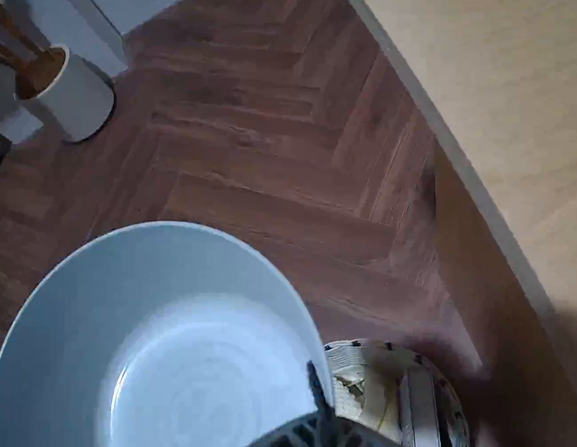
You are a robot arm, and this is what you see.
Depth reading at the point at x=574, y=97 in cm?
12.8 cm

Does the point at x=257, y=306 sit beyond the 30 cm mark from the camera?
no

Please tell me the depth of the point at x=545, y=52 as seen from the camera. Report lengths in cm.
13.8 cm

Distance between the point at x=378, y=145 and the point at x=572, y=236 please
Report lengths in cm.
95.6 cm

